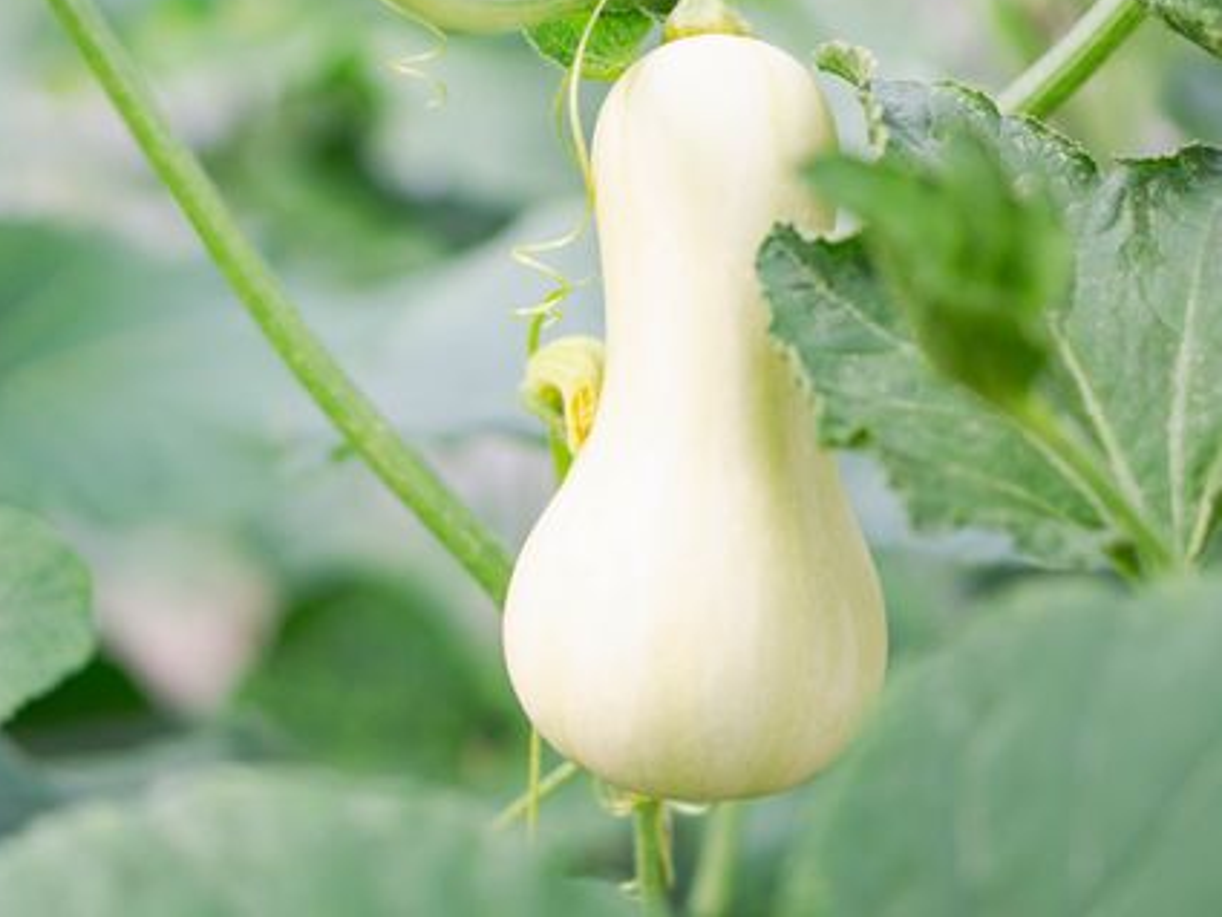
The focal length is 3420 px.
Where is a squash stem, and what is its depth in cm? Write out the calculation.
Location: (1099, 491)
Edges: (1024, 402), (1165, 572)
Size in pixels = √((1165 - 1024)² + (572 - 402)²) = 221 px
Actual size ≈ 5.8 cm
Distance from the camera = focal length · actual size / size in pixels = 3420 · 5.8 / 221 = 89.8 cm
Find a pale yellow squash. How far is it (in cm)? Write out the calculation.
Location: (701, 462)
Edges: (690, 797), (707, 36)
Size in pixels = √((707 - 690)² + (797 - 36)²) = 761 px
Actual size ≈ 21.0 cm
Distance from the camera = focal length · actual size / size in pixels = 3420 · 21.0 / 761 = 94.4 cm
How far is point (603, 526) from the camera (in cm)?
94.2
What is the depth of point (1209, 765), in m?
0.754
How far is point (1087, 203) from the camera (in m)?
0.998
